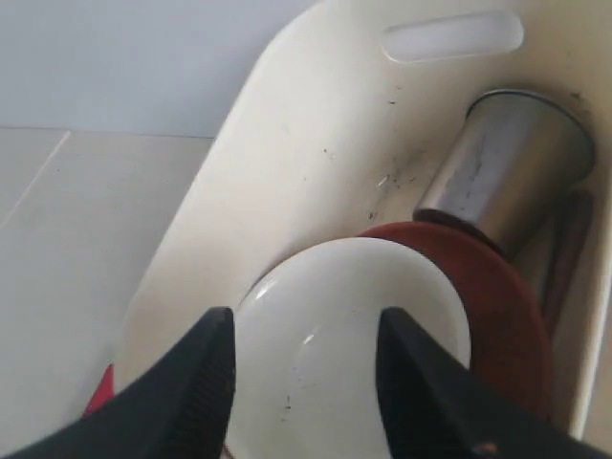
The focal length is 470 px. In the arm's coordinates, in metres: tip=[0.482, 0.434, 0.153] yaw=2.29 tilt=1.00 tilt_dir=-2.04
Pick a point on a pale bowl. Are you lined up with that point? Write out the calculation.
Pale bowl: at (362, 276)
Where the gripper would land if lowered vertically: (466, 424)
Offset right in the image ≈ -0.031 m
Offset up in the image ≈ 0.069 m
Image right, in the arm's axes = (cos(yaw), sin(yaw)) = (cos(2.29), sin(2.29)) = (-0.659, 0.752)
Image up, in the arm's axes = (-sin(yaw), cos(yaw)) = (-0.752, -0.659)
Move = offset right × image right + offset up × image up = -0.031 × (-0.659, 0.752) + 0.069 × (-0.752, -0.659) = (-0.031, -0.069) m
New position = tip + move = (0.482, 0.434) + (-0.031, -0.069) = (0.451, 0.365) m
Length of the move = √((-0.031)² + (-0.069)²) = 0.076 m
Lined up (within 0.02 m)? 0.076 ≥ 0.02, so no
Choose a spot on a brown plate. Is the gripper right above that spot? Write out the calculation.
Brown plate: at (507, 297)
Where the gripper would land if lowered vertically: (466, 424)
Offset right in the image ≈ 0.039 m
Offset up in the image ≈ 0.047 m
Image right, in the arm's axes = (cos(yaw), sin(yaw)) = (cos(2.29), sin(2.29)) = (-0.659, 0.752)
Image up, in the arm's axes = (-sin(yaw), cos(yaw)) = (-0.752, -0.659)
Move = offset right × image right + offset up × image up = 0.039 × (-0.659, 0.752) + 0.047 × (-0.752, -0.659) = (-0.061, -0.002) m
New position = tip + move = (0.482, 0.434) + (-0.061, -0.002) = (0.421, 0.432) m
Length of the move = √((-0.061)² + (-0.002)²) = 0.061 m
Lined up (within 0.02 m)? 0.061 ≥ 0.02, so no
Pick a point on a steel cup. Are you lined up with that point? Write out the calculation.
Steel cup: at (507, 167)
Where the gripper would land if lowered vertically: (466, 424)
Offset right in the image ≈ 0.053 m
Offset up in the image ≈ 0.120 m
Image right, in the arm's axes = (cos(yaw), sin(yaw)) = (cos(2.29), sin(2.29)) = (-0.659, 0.752)
Image up, in the arm's axes = (-sin(yaw), cos(yaw)) = (-0.752, -0.659)
Move = offset right × image right + offset up × image up = 0.053 × (-0.659, 0.752) + 0.120 × (-0.752, -0.659) = (-0.125, -0.039) m
New position = tip + move = (0.482, 0.434) + (-0.125, -0.039) = (0.357, 0.395) m
Length of the move = √((-0.125)² + (-0.039)²) = 0.131 m
Lined up (within 0.02 m)? 0.131 ≥ 0.02, so no
